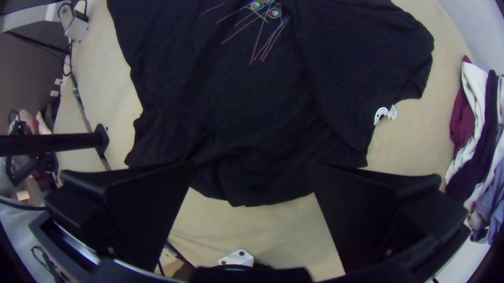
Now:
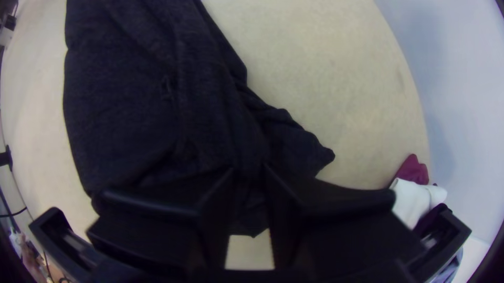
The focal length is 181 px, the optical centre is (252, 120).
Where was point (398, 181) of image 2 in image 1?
[464, 64]
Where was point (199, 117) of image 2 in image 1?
[384, 16]
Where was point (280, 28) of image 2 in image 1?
out of view
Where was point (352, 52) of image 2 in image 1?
out of view
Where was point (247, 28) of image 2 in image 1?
out of view
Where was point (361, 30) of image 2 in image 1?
out of view
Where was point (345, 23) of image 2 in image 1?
out of view
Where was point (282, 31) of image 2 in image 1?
out of view
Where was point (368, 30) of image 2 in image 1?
out of view
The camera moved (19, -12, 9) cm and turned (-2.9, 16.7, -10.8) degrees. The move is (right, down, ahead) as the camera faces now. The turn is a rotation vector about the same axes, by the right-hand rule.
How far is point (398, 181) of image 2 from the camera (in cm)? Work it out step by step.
In image 1: (464, 64)
Lens distortion: too large to triangulate
Depth: about 15.7 cm
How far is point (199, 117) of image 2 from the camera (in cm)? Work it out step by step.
In image 1: (384, 16)
Lens distortion: too large to triangulate
Depth: about 12.1 cm
